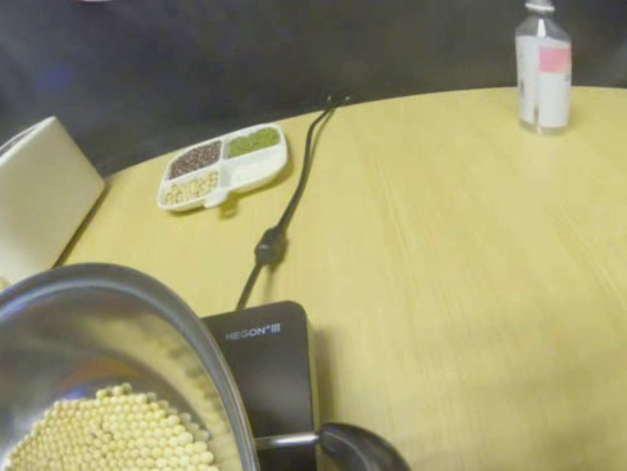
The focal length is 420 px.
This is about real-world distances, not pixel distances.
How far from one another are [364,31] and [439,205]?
32.9 centimetres

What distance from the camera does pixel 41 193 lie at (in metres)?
0.410

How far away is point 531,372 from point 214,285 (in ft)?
0.815

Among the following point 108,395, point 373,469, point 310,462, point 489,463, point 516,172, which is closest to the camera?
point 373,469

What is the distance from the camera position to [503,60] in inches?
20.46

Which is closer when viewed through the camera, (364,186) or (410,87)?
(364,186)

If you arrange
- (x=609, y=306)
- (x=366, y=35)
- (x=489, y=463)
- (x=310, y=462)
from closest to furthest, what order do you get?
1. (x=310, y=462)
2. (x=489, y=463)
3. (x=609, y=306)
4. (x=366, y=35)

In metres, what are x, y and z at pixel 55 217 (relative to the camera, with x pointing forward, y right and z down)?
(0.431, -0.306, -0.043)

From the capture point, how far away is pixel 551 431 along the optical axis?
0.572ft

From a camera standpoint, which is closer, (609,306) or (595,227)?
(609,306)

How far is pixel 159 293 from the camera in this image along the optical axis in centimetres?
16.1

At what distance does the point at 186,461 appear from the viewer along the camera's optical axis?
0.529ft

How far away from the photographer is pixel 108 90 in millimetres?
529

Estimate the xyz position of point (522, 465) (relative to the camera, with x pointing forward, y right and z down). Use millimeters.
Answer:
(164, 112, 130)

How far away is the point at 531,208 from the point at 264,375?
272 mm

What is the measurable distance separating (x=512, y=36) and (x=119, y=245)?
23.74 inches

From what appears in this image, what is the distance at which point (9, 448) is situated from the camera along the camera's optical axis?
0.185 metres

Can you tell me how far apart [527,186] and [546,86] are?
148 mm

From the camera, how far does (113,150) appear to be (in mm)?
603

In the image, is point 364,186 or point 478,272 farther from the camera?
point 364,186

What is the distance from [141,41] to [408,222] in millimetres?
460

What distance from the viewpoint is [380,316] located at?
270 mm

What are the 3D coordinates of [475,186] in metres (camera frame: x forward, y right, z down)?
(0.362, 0.147, -0.057)
